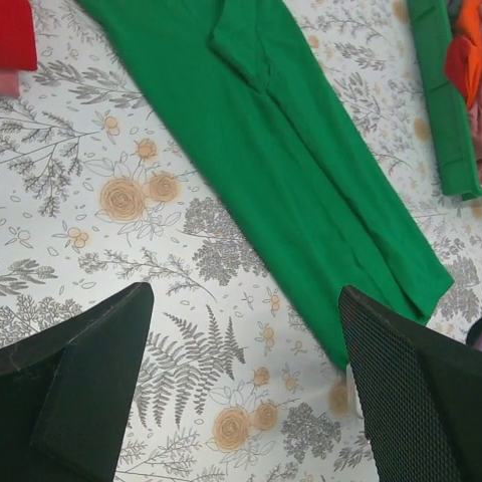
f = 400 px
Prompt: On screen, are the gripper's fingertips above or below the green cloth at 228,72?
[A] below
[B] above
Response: [A]

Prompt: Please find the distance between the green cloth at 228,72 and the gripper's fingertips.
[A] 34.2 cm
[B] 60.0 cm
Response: [A]

